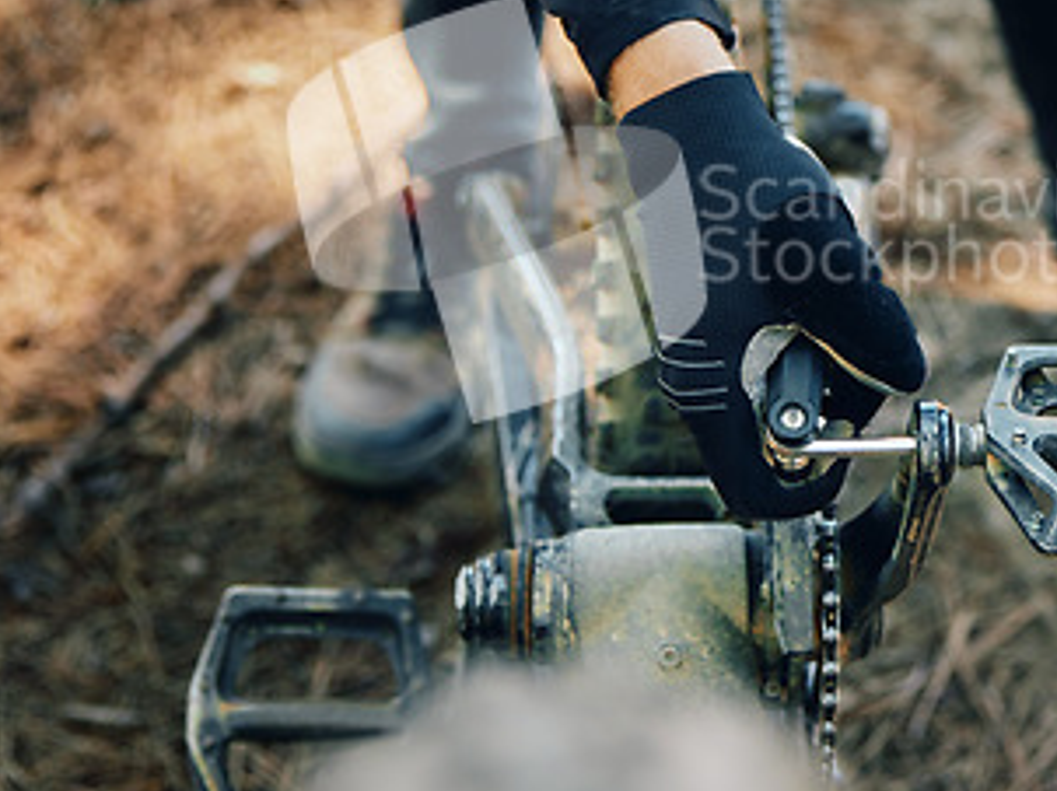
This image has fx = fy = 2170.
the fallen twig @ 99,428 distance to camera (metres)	1.29
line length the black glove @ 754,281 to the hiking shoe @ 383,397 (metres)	0.49
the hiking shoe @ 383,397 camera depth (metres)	1.28
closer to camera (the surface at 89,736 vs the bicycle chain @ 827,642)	bicycle chain @ 827,642
